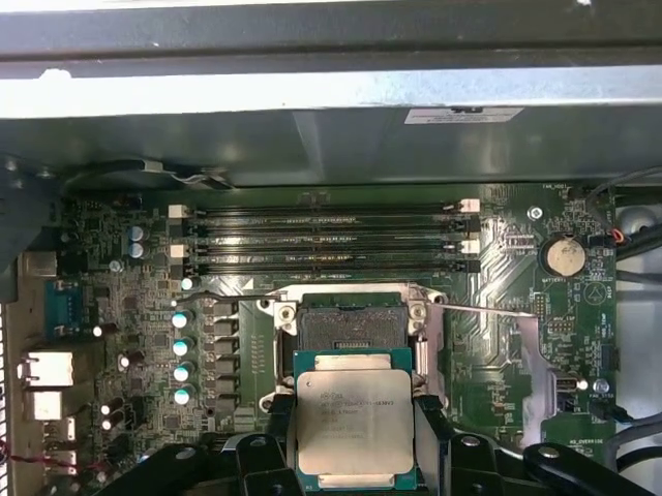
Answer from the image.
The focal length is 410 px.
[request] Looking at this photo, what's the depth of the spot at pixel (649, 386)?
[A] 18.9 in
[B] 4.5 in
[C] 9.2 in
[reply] [C] 9.2 in
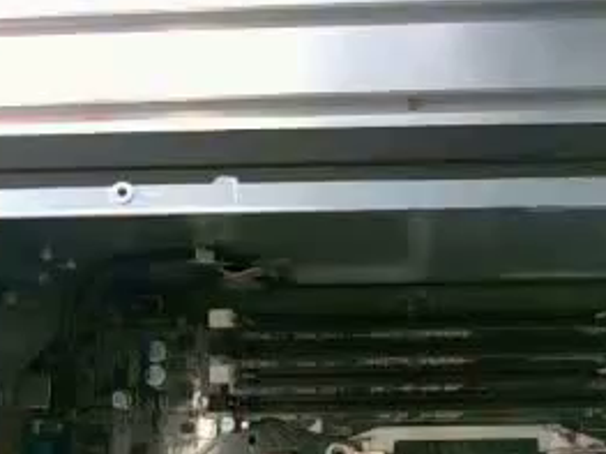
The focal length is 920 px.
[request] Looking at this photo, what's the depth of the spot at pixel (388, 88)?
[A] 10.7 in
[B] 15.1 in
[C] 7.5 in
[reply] [B] 15.1 in
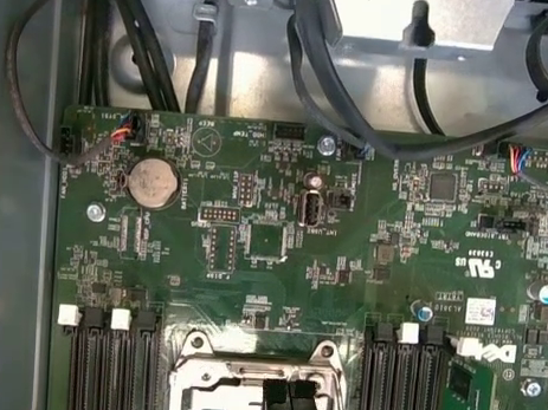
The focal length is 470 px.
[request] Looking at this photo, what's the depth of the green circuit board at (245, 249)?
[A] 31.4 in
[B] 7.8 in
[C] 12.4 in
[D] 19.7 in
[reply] [B] 7.8 in
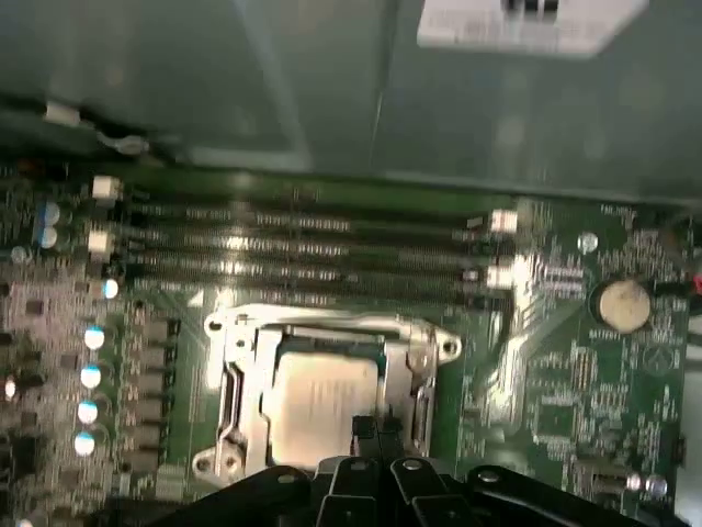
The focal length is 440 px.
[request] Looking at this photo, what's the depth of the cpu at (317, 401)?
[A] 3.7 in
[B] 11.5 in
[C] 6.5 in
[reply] [C] 6.5 in
